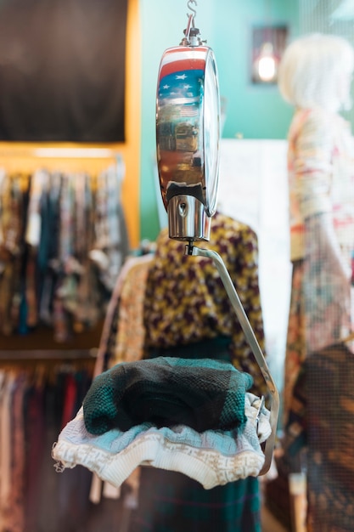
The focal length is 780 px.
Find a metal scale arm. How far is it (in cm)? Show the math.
Position in the image: (250, 342)
Opposite edges: (211, 250), (269, 466)
Apparent size = sqrt((269 - 211)^2 + (466 - 250)^2) = 224 px
True size: about 32.1 cm
Distance from the camera = focal length * true size / apparent size = 780 * 32.1 / 224 = 111.8 cm
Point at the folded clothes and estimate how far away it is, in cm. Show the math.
Position in the image: (167, 449)
Opposite edges: (52, 452), (259, 447)
Apparent size = sqrt((259 - 52)^2 + (452 - 447)^2) = 207 px
True size: about 26.6 cm
Distance from the camera = focal length * true size / apparent size = 780 * 26.6 / 207 = 100.2 cm
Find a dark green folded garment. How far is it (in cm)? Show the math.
Position in the image: (168, 394)
Opposite edges: (83, 401), (251, 384)
Apparent size = sqrt((251 - 83)^2 + (401 - 384)^2) = 169 px
True size: about 22.7 cm
Distance from the camera = focal length * true size / apparent size = 780 * 22.7 / 169 = 104.8 cm
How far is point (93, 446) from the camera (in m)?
1.009
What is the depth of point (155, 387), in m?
1.052
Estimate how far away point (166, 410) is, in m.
1.052
